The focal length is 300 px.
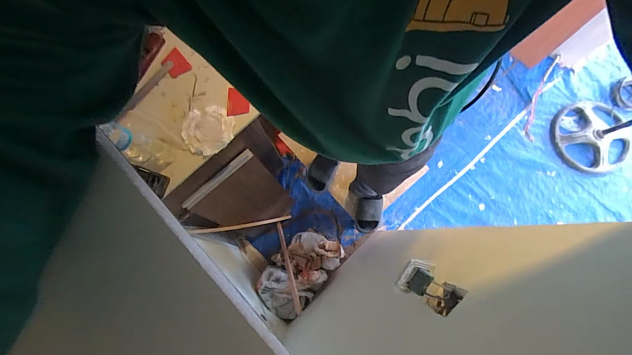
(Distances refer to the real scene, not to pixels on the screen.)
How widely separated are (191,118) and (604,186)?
8.096ft

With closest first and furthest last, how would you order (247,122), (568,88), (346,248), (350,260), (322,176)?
1. (247,122)
2. (322,176)
3. (350,260)
4. (346,248)
5. (568,88)

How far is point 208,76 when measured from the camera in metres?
1.108

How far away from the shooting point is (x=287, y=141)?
1.400 meters

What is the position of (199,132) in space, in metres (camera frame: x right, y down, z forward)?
(-0.415, -0.159, 1.053)

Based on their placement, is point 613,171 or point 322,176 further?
point 613,171

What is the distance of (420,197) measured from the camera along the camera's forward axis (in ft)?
6.251

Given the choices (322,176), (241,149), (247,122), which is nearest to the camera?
(247,122)

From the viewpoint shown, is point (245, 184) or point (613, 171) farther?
point (613, 171)

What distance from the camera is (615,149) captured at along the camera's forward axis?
6.300 feet

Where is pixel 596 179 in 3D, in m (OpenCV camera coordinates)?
(1.815, 0.014, 1.914)

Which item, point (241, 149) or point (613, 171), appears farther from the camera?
point (613, 171)

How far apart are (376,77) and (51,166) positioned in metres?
0.235

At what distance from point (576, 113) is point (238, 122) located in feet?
7.278

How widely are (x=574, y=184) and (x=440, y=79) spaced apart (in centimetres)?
226.9

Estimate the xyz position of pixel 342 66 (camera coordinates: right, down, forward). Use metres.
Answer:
(0.023, -0.095, 0.252)

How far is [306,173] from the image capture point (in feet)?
6.396

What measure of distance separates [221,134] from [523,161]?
193.2cm

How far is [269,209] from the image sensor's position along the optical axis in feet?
5.380

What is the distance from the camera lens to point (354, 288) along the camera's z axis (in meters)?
1.410

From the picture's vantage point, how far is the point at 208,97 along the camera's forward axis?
3.545 feet

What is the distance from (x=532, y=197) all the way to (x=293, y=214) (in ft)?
5.023

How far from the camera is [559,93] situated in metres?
2.046
